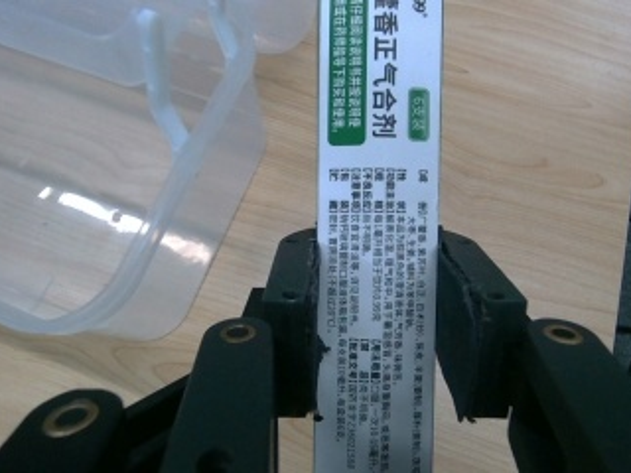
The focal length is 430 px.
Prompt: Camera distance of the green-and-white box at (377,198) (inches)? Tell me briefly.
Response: Around 3.7 inches.

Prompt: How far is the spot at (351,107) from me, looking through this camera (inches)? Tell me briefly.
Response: Its depth is about 3.7 inches.

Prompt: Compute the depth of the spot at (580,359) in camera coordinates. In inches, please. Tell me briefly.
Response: It's about 2.4 inches away.

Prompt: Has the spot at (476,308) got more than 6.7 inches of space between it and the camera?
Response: no

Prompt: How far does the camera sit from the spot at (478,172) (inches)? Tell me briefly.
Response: I'd estimate 12.0 inches.

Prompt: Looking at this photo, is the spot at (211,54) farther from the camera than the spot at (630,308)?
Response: no

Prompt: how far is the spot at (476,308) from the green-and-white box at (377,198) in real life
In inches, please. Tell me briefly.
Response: It comes to 1.3 inches.

